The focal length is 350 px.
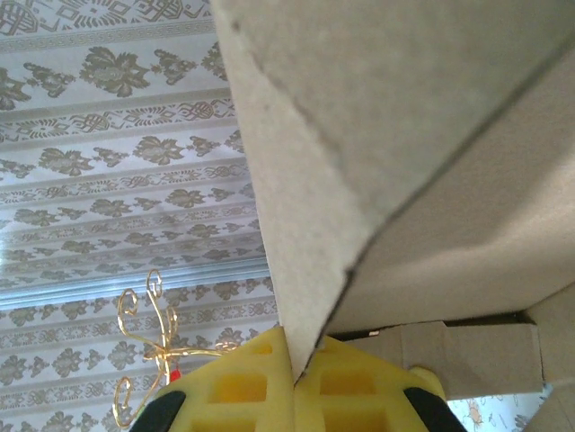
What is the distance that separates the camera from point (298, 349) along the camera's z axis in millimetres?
72

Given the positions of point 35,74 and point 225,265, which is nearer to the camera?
point 35,74

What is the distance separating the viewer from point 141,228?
0.71 metres

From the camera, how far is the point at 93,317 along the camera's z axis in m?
0.92

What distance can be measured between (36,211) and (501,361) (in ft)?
2.33

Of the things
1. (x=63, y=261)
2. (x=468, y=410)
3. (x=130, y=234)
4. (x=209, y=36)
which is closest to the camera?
(x=468, y=410)

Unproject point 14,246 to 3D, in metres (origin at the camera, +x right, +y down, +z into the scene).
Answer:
(-0.565, 0.062, 0.711)

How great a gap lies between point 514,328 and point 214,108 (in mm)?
398

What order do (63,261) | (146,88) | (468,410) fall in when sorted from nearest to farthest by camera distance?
(468,410), (146,88), (63,261)

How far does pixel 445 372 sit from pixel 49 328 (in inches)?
40.85

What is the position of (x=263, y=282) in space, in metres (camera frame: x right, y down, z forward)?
(-0.072, 0.179, 0.951)

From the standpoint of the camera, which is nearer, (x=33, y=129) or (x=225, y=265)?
(x=33, y=129)

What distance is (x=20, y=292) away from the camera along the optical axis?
91.6 centimetres

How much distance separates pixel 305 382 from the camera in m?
0.07

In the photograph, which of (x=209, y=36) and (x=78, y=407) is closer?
(x=209, y=36)

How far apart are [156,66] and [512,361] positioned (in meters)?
0.41

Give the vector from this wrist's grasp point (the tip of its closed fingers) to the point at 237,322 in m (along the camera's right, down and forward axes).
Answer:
(-0.137, 0.240, 0.813)

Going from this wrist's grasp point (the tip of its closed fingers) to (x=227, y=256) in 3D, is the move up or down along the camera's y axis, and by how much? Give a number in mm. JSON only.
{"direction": "down", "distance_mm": 69}

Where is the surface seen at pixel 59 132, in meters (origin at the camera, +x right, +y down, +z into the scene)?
(-0.302, -0.108, 0.454)

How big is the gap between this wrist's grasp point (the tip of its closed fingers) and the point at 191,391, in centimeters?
3.6

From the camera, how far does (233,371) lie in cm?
7.1

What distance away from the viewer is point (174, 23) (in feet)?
1.13

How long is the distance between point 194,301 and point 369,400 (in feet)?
3.06

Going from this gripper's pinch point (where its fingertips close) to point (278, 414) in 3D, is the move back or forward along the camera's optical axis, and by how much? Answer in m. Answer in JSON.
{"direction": "back", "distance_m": 0.037}

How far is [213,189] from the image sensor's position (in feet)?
2.05

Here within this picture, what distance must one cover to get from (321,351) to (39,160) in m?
0.56

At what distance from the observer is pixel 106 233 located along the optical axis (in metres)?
0.72
